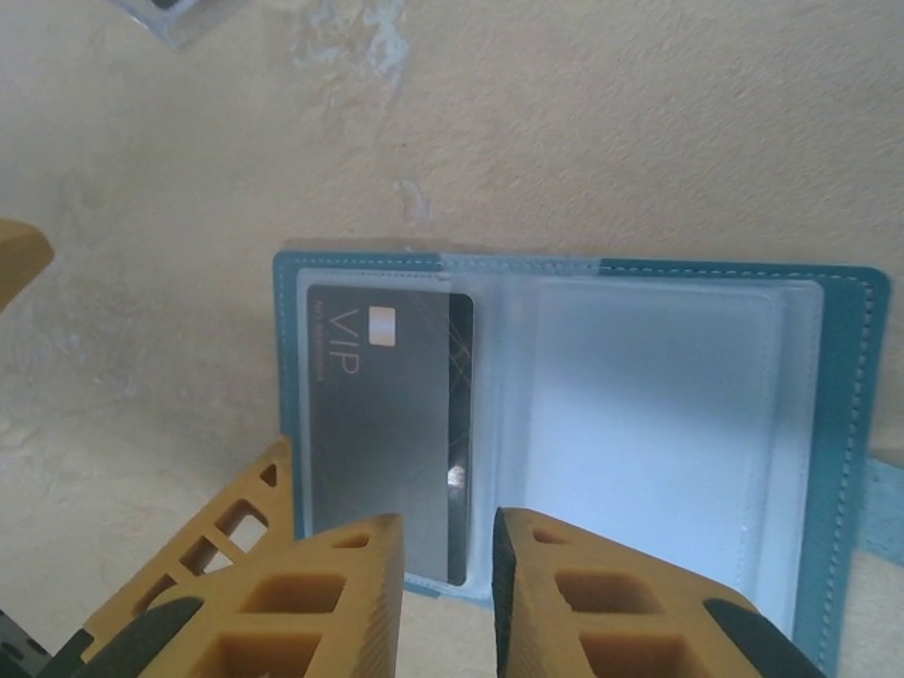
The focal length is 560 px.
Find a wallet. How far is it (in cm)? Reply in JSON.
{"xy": [675, 408], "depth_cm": 13.1}
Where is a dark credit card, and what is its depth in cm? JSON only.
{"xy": [387, 349], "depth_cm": 16.1}
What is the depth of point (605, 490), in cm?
14.0
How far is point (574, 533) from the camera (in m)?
0.082
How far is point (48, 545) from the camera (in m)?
0.262
